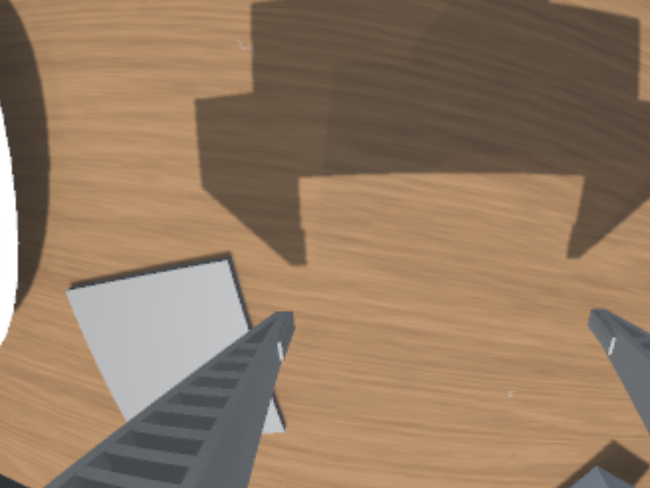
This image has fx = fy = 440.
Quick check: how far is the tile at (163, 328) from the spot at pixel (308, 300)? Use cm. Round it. I get 6 centimeters.
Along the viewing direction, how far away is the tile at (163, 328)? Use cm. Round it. The tile at (163, 328) sits about 17 centimeters away.
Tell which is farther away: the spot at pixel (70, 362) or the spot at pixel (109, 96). Farther: the spot at pixel (70, 362)
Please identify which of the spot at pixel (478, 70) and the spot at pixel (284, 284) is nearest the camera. It looks like the spot at pixel (478, 70) is nearer.
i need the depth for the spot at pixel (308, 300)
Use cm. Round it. Around 16 centimeters.
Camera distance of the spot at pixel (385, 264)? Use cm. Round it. Maybe 15 centimeters.
